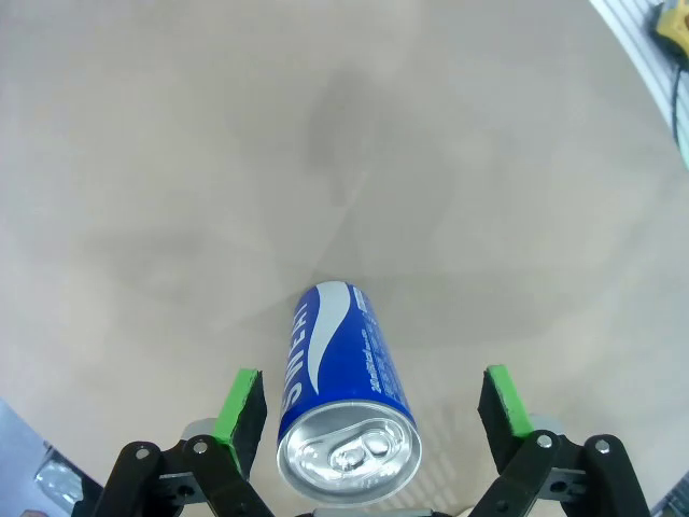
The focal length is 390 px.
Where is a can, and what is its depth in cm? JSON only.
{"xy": [342, 404], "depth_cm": 12.3}
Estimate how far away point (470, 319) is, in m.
0.259
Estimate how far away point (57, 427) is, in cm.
26.1
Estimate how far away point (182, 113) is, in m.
0.210
